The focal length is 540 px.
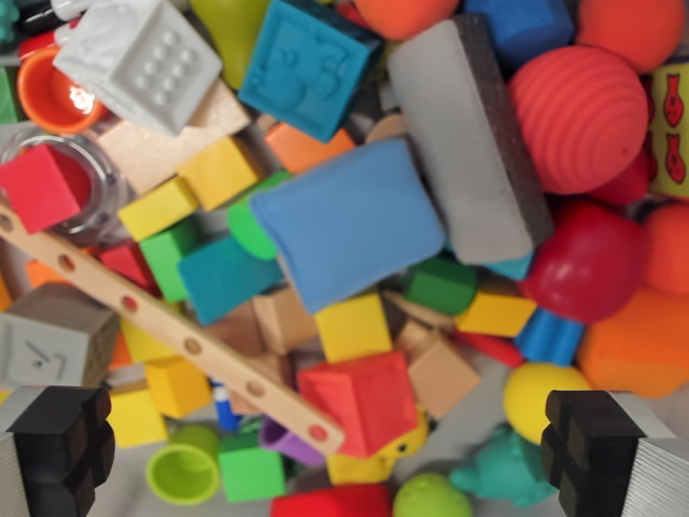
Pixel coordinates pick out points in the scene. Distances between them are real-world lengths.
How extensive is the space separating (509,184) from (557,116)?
0.138 feet

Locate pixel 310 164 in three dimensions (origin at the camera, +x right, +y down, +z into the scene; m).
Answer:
(-0.026, -0.063, 0.355)

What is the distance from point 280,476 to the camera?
0.429 m

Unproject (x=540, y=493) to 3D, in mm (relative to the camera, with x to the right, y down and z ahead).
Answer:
(141, 174, 409)

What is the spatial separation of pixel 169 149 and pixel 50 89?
9.1cm

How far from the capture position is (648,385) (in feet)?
1.275

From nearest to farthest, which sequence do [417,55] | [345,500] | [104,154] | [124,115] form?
1. [417,55]
2. [124,115]
3. [104,154]
4. [345,500]

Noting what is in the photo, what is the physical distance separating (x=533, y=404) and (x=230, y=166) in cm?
25.9

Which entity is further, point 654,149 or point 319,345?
point 319,345

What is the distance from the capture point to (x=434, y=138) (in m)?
0.305

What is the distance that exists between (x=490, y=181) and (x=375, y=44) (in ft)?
0.321

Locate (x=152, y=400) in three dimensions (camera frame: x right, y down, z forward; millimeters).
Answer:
(-148, 104, 408)

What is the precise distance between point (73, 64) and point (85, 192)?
0.093 m

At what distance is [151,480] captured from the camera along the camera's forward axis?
41.8 centimetres

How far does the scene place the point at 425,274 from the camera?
0.368 meters

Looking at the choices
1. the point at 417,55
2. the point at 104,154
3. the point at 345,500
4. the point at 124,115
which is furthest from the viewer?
the point at 345,500

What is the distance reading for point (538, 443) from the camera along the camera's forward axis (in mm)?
396

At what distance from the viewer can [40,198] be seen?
35.3 cm

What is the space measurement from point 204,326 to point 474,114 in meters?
0.227

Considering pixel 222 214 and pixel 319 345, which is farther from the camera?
pixel 319 345

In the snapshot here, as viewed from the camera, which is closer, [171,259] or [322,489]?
[171,259]

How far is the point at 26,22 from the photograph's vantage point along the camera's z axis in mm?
347

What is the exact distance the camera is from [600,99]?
281 millimetres
